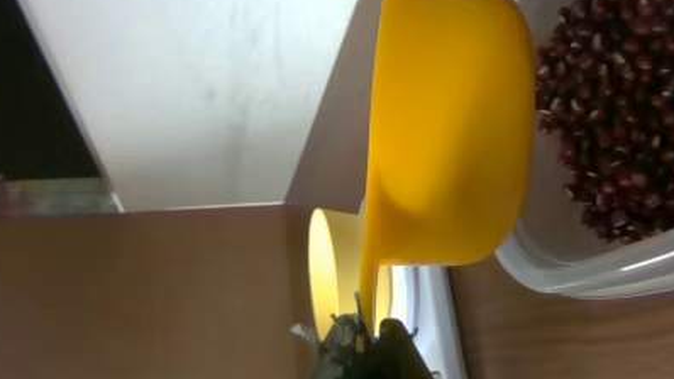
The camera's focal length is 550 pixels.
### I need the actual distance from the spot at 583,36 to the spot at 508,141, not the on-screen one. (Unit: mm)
114

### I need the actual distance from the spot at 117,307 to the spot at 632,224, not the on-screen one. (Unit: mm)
1189

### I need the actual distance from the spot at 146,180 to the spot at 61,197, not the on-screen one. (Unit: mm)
296

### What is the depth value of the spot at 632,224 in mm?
182

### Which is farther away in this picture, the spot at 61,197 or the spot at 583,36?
spot at 61,197

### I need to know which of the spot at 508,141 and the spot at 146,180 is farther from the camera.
spot at 146,180

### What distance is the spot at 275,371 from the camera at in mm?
1207

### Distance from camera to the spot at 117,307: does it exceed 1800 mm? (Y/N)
N

